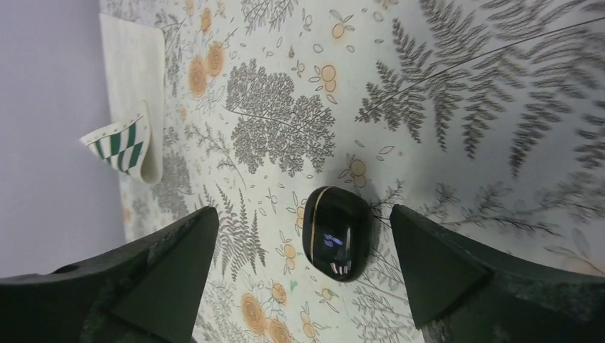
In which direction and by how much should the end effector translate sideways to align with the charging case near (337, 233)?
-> 0.7in right
